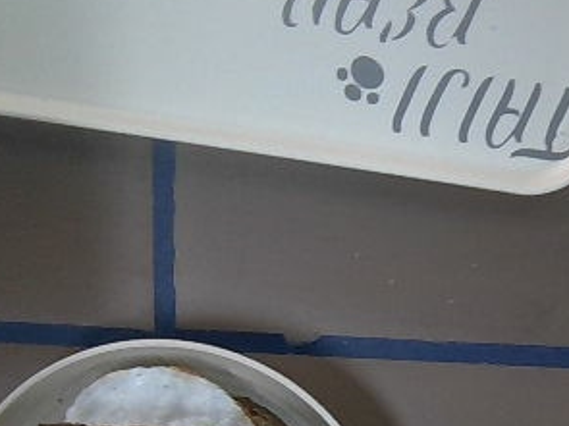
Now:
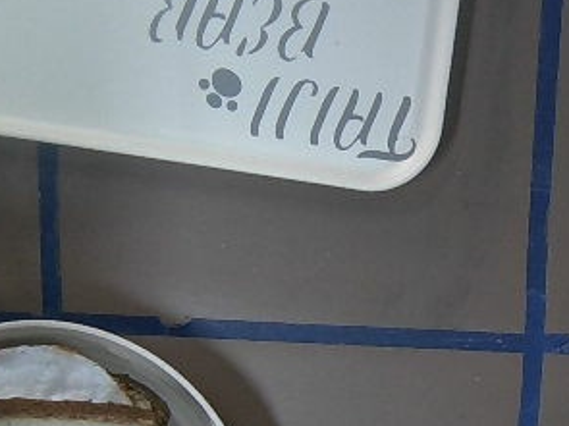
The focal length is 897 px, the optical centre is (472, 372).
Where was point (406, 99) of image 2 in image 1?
[567, 90]
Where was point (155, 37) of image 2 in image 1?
[289, 21]
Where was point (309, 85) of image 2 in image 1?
[460, 75]
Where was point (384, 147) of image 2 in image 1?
[541, 145]
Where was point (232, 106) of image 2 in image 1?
[373, 99]
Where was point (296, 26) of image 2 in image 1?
[447, 8]
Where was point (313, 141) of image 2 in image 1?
[462, 138]
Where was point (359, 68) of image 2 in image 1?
[517, 56]
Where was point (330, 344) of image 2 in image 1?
[472, 363]
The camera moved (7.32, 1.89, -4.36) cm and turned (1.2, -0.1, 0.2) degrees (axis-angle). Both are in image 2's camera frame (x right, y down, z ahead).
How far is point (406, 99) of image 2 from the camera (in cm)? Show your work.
In image 1: (567, 90)
Lens distortion: small
Corrected for the turn = (567, 90) rotated by (-1.2, 0.1, -0.2) degrees = (567, 110)
Disparity in x = 567 - 406 = 161 px
Pixels from centre = 567 - 472 = 95 px
Depth = (focal length × move right - pixels from centre × move ahead) / disparity = (897 × 7.32 - 95 × (-4.36)) / 161 = (6566.04 - (-414.2)) / 161 = 6980.24 / 161 = 43.4 cm
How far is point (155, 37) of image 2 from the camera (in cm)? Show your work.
In image 1: (289, 21)
Lens distortion: small
Corrected for the turn = (289, 21) rotated by (-1.2, 0.1, -0.2) degrees = (291, 43)
Disparity in x = 291 - 155 = 136 px
Pixels from centre = 291 - 472 = -181 px
Depth = (focal length × move right - pixels from centre × move ahead) / disparity = (897 × 7.32 - (-181) × (-4.36)) / 136 = (6566.04 - 789.16) / 136 = 5776.88 / 136 = 42.5 cm
